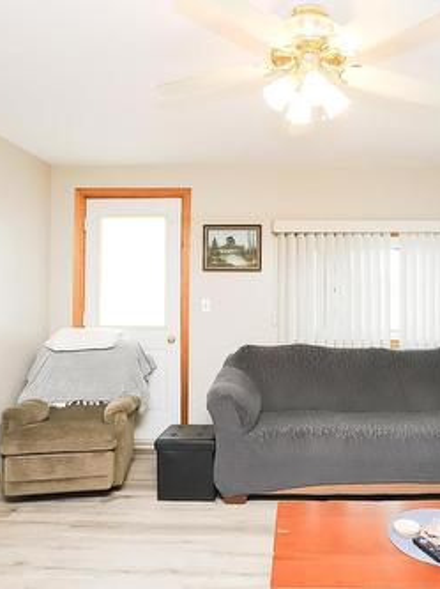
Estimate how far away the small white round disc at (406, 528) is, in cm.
189.6
